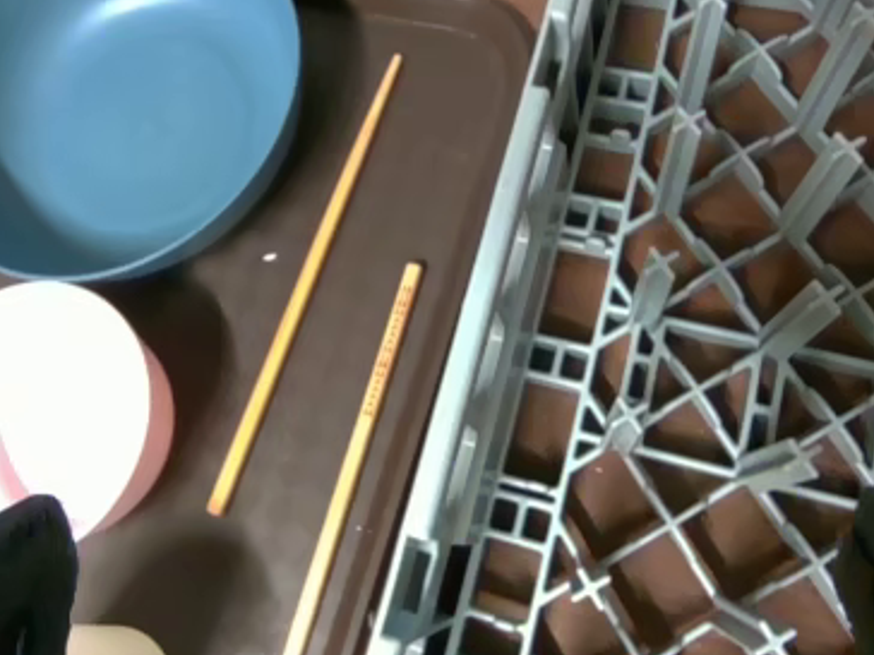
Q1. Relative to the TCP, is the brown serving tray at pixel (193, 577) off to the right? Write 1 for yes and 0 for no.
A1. 0

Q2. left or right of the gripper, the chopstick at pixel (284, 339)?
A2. Left.

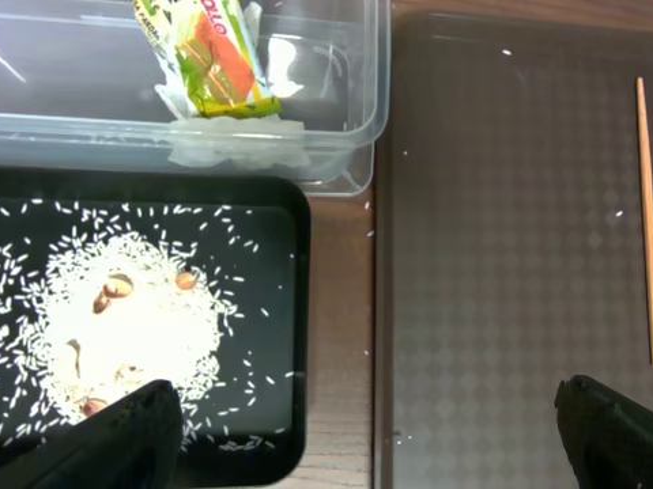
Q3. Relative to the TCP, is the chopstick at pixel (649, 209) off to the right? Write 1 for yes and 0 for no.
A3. 1

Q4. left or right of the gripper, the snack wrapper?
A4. Left.

